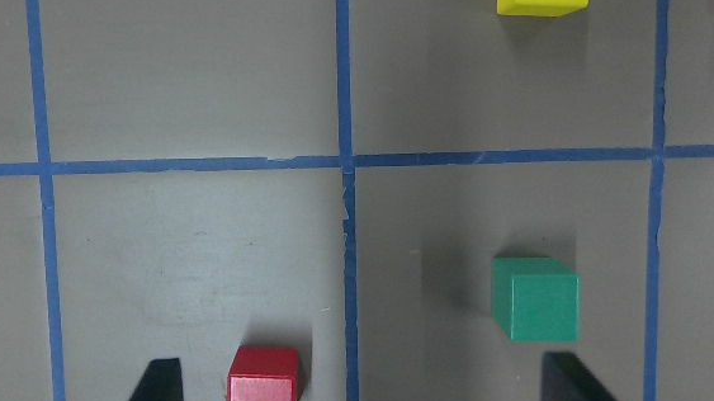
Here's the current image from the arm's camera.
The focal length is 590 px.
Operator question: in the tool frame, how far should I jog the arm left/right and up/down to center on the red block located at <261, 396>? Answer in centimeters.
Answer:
left by 5 and down by 15
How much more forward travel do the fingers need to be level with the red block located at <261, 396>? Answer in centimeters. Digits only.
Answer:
26
